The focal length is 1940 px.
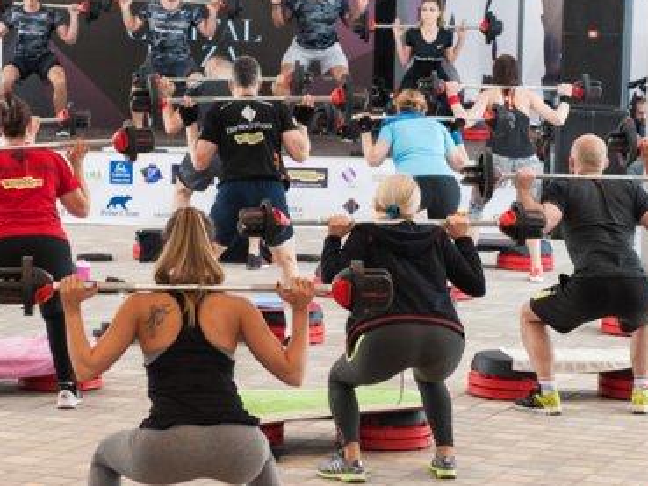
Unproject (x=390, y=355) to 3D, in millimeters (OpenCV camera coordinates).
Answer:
(285, 481, 8299)

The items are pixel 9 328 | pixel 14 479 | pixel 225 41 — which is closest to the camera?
pixel 14 479

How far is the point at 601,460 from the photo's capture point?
9194 millimetres

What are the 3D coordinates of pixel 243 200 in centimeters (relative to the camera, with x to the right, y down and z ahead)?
(-51, -27, 1232)

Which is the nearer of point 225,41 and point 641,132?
point 641,132

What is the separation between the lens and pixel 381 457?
916 centimetres

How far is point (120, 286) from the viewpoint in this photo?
6815mm

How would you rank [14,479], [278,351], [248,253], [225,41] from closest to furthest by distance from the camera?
[278,351] → [14,479] → [248,253] → [225,41]

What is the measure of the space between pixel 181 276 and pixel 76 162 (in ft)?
11.8

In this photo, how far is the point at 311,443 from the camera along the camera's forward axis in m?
9.38

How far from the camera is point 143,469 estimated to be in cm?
649

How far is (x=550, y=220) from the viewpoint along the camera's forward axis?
9878mm

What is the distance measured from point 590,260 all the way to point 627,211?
37cm

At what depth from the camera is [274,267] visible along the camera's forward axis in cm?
1618

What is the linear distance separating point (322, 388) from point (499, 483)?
5.38 feet

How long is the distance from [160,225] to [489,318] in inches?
230

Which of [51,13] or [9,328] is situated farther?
[51,13]

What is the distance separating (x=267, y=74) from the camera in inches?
900

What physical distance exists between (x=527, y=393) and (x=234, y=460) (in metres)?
4.32

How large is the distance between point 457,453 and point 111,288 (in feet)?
9.45

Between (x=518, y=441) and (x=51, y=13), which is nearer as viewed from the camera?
(x=518, y=441)

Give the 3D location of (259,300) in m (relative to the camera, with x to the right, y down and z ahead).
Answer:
(-0.41, 0.37, 12.35)

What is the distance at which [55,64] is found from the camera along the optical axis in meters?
19.7
